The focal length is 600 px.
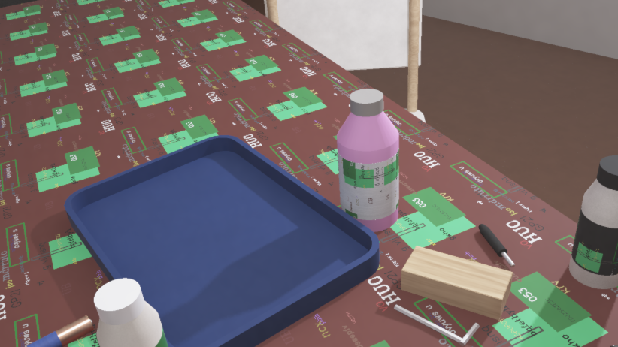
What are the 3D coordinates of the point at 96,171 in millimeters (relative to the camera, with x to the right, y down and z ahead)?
(-256, -2, 718)

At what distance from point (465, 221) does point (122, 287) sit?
0.335 meters

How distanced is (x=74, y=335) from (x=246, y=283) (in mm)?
146

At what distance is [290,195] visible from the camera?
2.096ft

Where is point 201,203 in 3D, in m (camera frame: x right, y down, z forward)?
(-0.115, 0.032, 0.640)

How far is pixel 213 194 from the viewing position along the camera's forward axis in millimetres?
651

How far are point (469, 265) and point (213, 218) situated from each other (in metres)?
0.260

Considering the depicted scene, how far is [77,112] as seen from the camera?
0.862m

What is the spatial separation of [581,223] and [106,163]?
1.743 feet

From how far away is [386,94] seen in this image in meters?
2.921

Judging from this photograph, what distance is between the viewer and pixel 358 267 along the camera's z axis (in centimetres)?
51.3

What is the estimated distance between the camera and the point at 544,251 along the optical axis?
1.772 feet

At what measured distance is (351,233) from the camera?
569mm

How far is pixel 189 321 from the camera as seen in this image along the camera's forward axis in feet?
1.630

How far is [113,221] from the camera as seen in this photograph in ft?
2.044

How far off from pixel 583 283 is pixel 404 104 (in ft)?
7.733

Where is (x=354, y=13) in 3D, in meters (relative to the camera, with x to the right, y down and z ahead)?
(0.123, -0.433, 1.622)

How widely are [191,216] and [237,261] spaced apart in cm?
9.4
